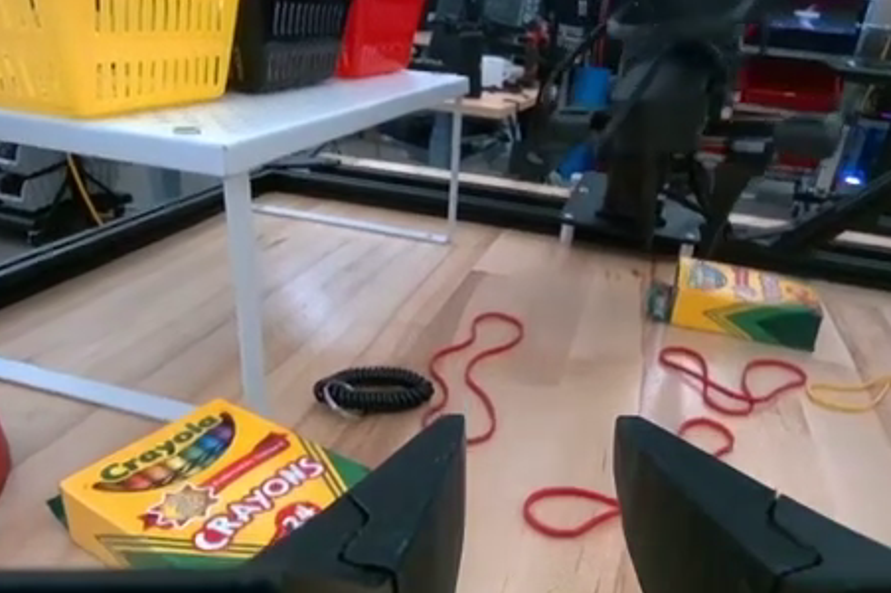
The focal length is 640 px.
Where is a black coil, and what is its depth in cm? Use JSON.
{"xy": [368, 390], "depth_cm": 33.2}
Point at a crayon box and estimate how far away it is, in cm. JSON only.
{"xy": [188, 501], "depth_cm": 22.4}
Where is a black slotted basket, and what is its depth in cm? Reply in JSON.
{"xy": [293, 16], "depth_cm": 34.6}
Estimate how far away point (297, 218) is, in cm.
58.7
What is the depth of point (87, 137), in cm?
24.5
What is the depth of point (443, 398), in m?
0.345
